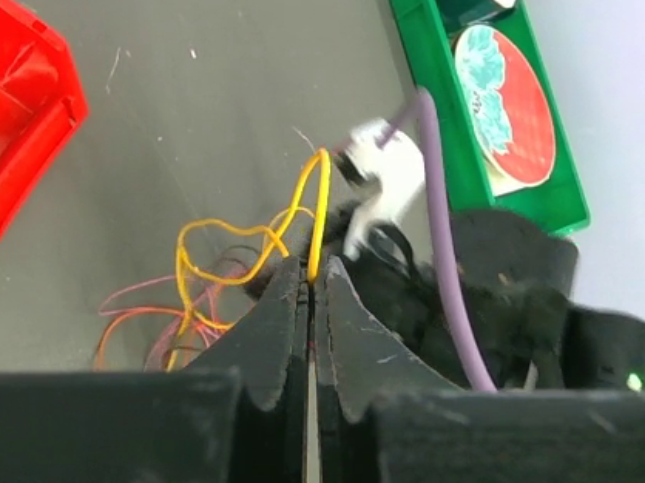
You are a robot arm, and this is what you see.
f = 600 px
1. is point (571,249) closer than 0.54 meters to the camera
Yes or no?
yes
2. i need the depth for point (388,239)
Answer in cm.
Approximately 38.7 centimeters.
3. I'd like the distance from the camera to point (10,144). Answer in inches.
Roughly 14.5 inches.
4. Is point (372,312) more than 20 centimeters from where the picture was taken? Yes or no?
yes
